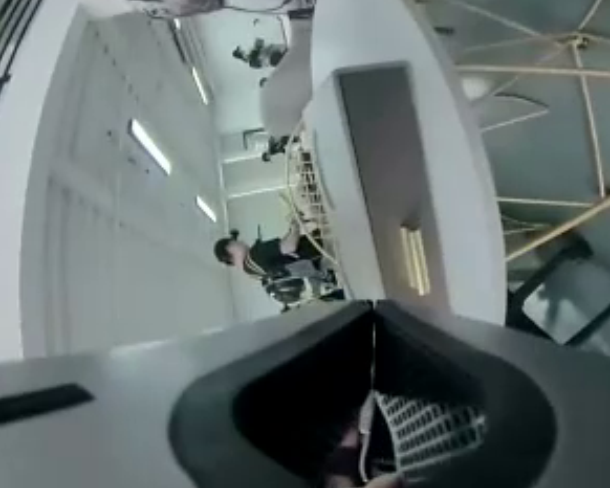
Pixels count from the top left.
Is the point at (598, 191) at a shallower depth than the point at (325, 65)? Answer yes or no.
no
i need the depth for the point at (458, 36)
around 37.0 in
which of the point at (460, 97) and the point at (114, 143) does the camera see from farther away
the point at (114, 143)
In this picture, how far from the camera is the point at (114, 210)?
around 127.0 in
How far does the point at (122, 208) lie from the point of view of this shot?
around 136.7 in
